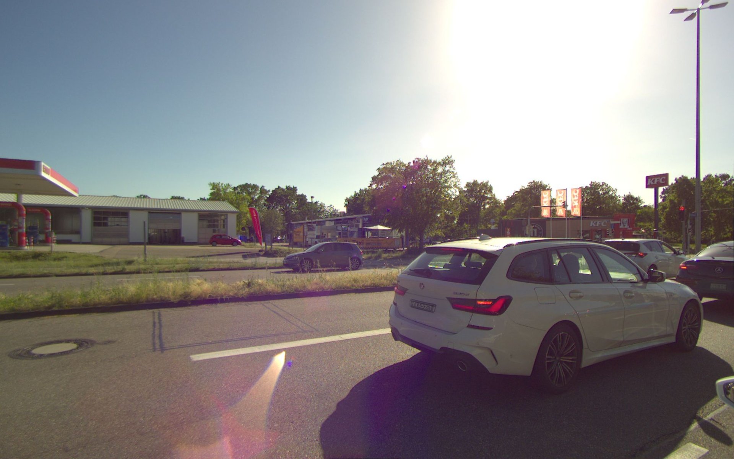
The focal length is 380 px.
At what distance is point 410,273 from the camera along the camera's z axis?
4091 mm

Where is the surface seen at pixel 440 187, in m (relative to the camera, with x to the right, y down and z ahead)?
(6.39, -3.90, 34.00)

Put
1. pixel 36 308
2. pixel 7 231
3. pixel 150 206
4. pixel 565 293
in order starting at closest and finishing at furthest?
pixel 565 293 → pixel 36 308 → pixel 7 231 → pixel 150 206

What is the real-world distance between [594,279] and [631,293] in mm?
706

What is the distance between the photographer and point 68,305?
6.72 meters

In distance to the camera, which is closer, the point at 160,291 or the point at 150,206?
the point at 160,291

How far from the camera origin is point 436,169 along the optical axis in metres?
34.5

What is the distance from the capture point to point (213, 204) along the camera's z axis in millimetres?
55869

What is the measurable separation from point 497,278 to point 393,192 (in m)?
27.6

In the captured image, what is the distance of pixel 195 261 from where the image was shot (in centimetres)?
1970

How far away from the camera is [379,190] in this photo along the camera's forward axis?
33879mm

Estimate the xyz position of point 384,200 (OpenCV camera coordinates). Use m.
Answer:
(1.20, -2.52, 30.71)

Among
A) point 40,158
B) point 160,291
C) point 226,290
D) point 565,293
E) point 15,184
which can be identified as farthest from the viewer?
point 15,184

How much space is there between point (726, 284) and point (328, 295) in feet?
26.9

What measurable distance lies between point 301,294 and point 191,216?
49275mm

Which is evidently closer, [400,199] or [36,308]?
[36,308]

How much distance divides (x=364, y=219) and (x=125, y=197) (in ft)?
113

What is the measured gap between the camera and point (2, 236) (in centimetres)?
2762

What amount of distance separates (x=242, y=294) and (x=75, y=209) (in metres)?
50.1

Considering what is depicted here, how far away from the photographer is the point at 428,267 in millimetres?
3815

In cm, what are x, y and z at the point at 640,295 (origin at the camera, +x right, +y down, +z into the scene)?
(317, 71, 441)

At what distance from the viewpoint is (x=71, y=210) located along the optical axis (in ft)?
150

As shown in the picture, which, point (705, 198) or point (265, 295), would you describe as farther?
point (705, 198)
